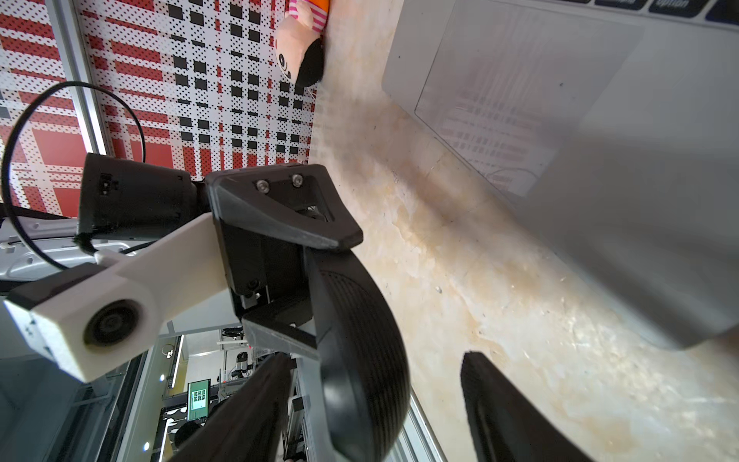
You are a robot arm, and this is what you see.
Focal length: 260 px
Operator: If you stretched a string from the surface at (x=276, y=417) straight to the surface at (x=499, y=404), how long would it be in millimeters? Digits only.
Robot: 70
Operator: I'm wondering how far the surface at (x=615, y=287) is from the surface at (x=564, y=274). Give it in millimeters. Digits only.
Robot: 25
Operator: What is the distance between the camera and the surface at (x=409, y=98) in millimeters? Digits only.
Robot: 250
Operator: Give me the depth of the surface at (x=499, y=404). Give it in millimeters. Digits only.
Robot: 76
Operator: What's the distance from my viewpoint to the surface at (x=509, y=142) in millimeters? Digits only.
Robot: 156
